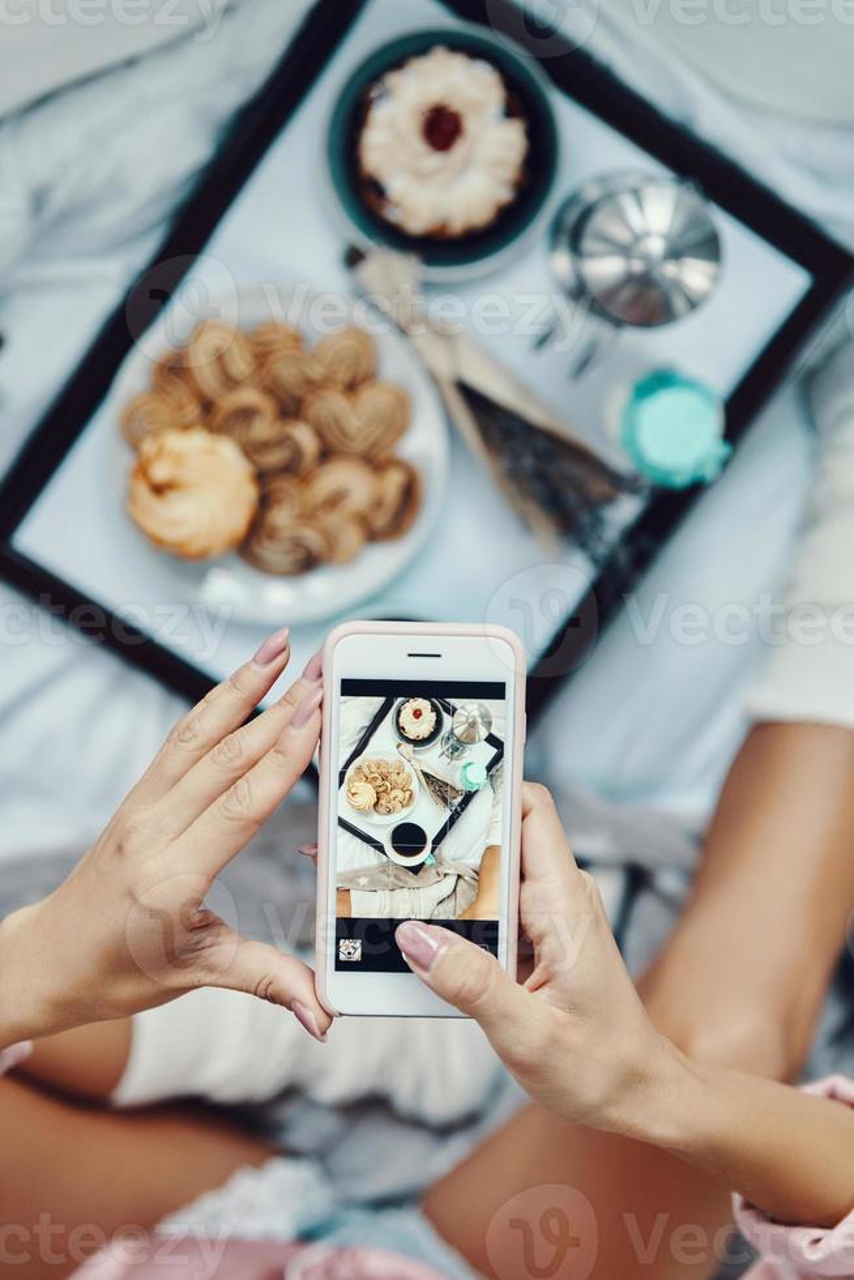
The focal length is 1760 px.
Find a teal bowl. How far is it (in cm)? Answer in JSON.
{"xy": [536, 161], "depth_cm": 96.4}
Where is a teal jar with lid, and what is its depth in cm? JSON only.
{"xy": [674, 430], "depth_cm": 95.4}
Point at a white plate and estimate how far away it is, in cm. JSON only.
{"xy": [413, 447], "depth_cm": 97.4}
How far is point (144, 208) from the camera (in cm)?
99.5
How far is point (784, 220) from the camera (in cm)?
97.5
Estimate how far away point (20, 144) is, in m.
0.974
